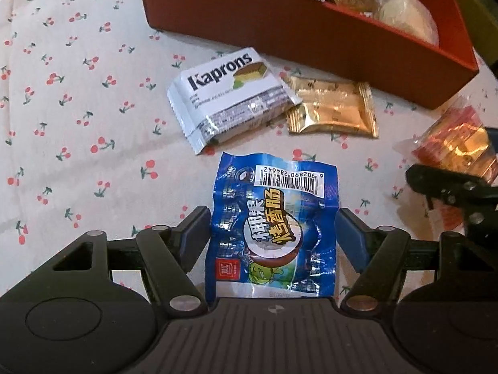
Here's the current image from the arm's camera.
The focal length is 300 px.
Query: After a horizontal flip of the picture, would the white packet located at (221, 98) sit further to the right or left than the gold packet located at (330, 107)?
Result: right
Query: If you widened the canvas to add room next to the white packet located at (221, 98) on the side away from the gold packet located at (330, 107), which edge would you extend, right or left?
Result: left
